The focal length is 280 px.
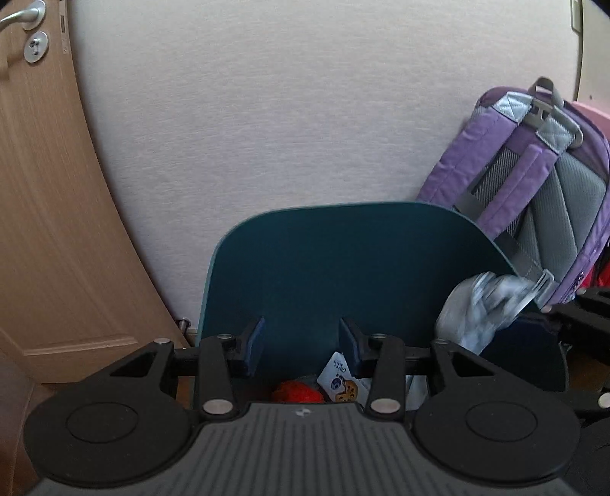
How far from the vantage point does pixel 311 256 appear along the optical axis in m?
0.28

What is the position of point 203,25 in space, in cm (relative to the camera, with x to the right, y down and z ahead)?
(-15.1, -34.7, 31.5)

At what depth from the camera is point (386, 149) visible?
46.9 centimetres

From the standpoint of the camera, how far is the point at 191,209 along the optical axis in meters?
0.54

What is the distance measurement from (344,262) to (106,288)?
1.754 feet

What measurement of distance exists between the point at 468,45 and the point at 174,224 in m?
0.66

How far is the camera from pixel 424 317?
0.31 meters

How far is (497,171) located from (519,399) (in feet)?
1.25

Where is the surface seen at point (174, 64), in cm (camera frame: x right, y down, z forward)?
(-20.4, -30.1, 35.2)

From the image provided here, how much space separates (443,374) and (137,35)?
0.55 meters

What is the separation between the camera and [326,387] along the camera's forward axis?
1.185 feet

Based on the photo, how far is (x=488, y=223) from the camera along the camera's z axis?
0.31 m

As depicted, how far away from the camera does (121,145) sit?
1.413ft

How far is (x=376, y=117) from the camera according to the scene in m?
0.43

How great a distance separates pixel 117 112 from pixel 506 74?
2.330ft

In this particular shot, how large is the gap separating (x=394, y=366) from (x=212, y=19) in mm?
480

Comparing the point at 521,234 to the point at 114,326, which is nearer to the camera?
the point at 521,234

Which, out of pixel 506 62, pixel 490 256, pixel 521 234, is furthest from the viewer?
pixel 506 62

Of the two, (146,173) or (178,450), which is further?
(146,173)

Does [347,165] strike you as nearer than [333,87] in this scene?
No

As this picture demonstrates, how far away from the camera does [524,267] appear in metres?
0.28

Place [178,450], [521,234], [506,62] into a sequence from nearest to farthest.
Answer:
[178,450] < [521,234] < [506,62]

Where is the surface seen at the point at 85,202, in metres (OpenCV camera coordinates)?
(-0.385, -0.091, 0.398)
